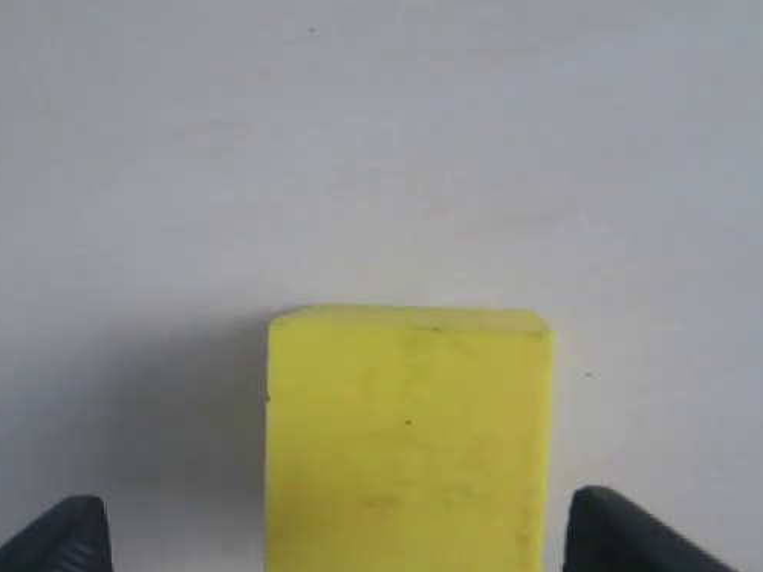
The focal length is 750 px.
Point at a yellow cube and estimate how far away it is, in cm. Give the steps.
Position in the image: (409, 413)
Edge pixels: (266, 453), (546, 464)
Span in pixels = √((546 - 266)² + (464 - 453)²) = 280 px
Real span ≈ 5.9 cm
Distance from the camera = focal length · real span / span in pixels = 750 · 5.9 / 280 = 15.8 cm
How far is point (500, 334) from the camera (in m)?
0.153
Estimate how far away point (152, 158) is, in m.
0.230
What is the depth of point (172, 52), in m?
0.226
